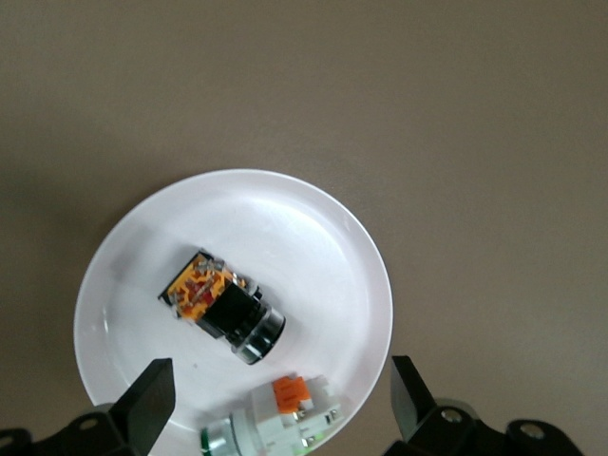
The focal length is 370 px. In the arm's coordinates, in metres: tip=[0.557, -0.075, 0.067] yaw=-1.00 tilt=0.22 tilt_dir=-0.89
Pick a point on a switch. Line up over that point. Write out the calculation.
Switch: pixel (222, 306)
Going straight down, the gripper lands at: (269, 331)
Error right in the image: about -0.025 m
Error up in the image: about 0.015 m
Image right, in the arm's axes = (cos(yaw), sin(yaw)) = (cos(-1.00), sin(-1.00)) = (0.540, -0.841)
Image up, in the arm's axes = (-sin(yaw), cos(yaw)) = (0.841, 0.540)
Move = error right * image right + error up * image up = -0.025 * (0.540, -0.841) + 0.015 * (0.841, 0.540) = (-0.001, 0.029) m
New position = tip + move = (0.557, -0.075) + (-0.001, 0.029) = (0.556, -0.046) m
Distance to move = sqrt((-0.001)^2 + 0.029^2) = 0.029 m
Lined up already (within 0.02 m)? 0.029 >= 0.02, so no
